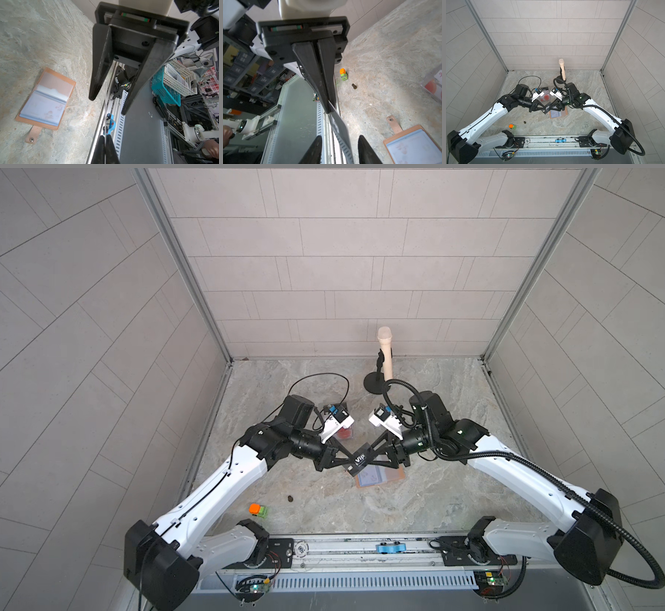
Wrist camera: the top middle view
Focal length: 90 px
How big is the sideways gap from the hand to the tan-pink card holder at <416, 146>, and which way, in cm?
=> 19.0 cm right.
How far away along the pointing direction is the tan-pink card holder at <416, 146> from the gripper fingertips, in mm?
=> 82 mm.
